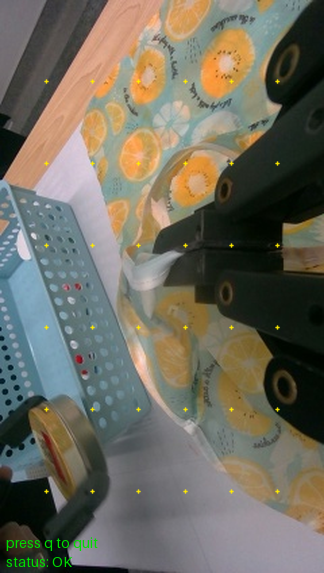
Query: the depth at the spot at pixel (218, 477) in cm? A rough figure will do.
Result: Approximately 27 cm.
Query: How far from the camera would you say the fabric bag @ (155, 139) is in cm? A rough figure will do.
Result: 28 cm or so.
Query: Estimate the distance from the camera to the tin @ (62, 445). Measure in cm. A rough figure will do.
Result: Its depth is about 18 cm.
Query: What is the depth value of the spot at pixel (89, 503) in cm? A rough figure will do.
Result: I'd say 17 cm.
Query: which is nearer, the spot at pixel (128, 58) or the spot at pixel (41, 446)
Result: The spot at pixel (41, 446) is closer.
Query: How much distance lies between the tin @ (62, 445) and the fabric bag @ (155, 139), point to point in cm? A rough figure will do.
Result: Somewhere around 26 cm.
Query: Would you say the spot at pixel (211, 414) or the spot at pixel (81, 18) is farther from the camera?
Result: That's the spot at pixel (81, 18).
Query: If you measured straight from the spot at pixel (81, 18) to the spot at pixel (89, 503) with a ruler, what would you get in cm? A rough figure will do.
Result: Close to 166 cm.
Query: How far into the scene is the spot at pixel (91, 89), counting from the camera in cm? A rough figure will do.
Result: The depth is 36 cm.
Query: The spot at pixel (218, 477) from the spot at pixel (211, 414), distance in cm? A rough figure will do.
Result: I get 12 cm.
